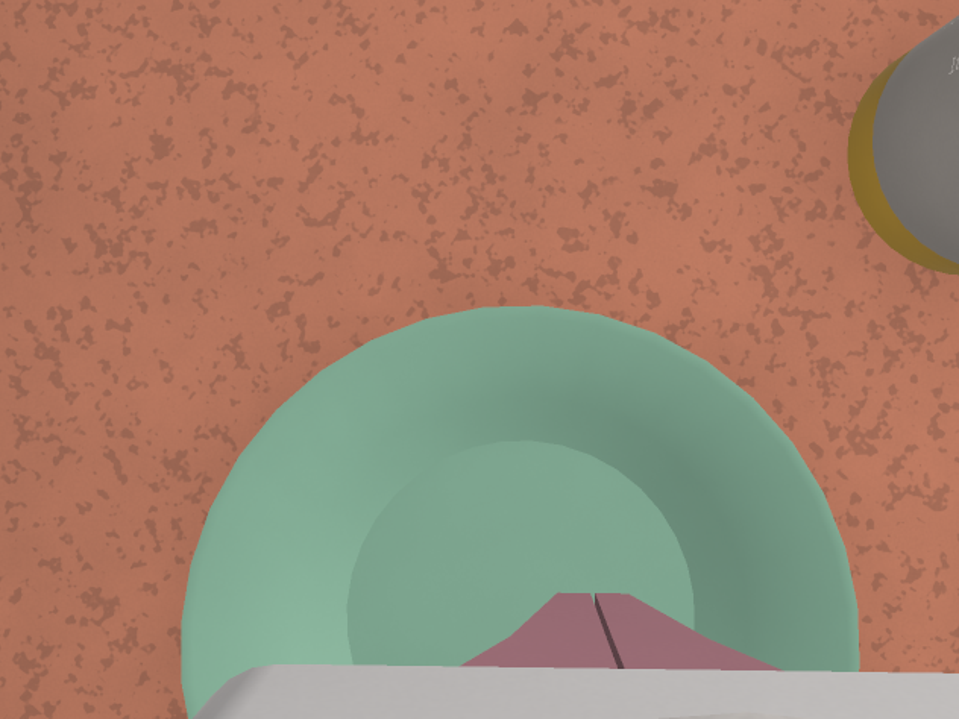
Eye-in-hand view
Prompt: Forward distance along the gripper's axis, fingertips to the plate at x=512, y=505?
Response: 2.1 inches

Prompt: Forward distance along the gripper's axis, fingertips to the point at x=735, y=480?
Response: 1.7 inches

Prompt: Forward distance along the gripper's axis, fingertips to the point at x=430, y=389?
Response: 1.7 inches

